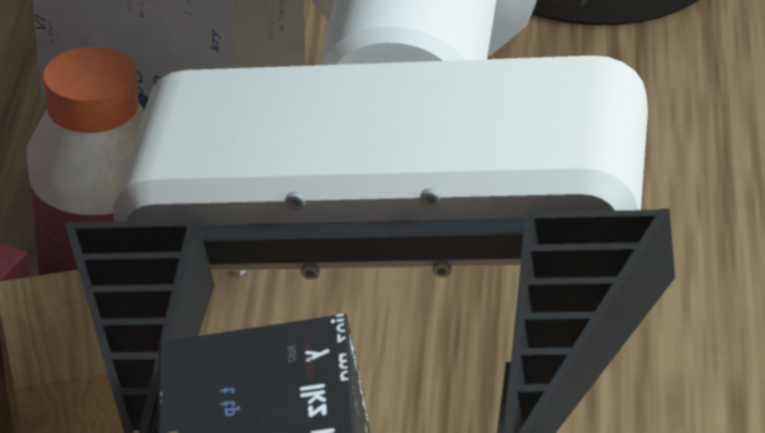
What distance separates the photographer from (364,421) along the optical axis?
0.533m

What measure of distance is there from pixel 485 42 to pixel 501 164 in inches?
2.82

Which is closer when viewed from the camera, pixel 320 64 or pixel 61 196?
pixel 320 64

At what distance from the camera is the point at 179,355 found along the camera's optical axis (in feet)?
1.719

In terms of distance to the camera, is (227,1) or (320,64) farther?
(227,1)

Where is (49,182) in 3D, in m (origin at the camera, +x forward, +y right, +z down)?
(0.750, -0.109, -0.011)

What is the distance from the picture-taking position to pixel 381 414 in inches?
30.23

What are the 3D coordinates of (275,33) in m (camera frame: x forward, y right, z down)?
(0.775, -0.036, -0.062)

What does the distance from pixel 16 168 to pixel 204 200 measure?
1.011ft

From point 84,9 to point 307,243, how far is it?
10.12 inches

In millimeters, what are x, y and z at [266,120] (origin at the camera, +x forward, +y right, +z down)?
(589, -30, -25)

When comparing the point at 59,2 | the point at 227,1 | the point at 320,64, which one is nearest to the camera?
the point at 320,64

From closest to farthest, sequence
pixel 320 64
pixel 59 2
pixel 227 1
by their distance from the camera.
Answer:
pixel 320 64, pixel 227 1, pixel 59 2

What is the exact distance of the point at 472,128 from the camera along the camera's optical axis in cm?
57.5

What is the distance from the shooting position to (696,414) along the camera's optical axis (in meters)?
0.771

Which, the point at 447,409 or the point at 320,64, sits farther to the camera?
the point at 447,409

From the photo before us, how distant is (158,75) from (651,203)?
19.5 centimetres

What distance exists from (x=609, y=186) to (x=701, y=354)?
0.249m

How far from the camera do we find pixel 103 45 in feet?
2.637

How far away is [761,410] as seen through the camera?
772 millimetres

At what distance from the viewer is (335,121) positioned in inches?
23.03

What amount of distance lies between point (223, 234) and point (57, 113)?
0.183 m

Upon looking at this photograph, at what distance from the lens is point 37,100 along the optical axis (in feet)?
2.958
